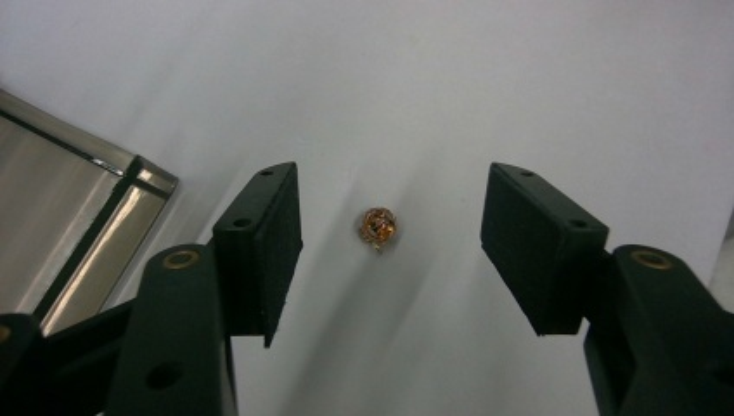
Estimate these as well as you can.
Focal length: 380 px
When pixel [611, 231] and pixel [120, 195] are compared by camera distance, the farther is pixel [611, 231].
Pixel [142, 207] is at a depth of 5 inches.
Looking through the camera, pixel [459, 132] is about 6 inches away.
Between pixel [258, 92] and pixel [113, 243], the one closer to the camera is pixel [113, 243].
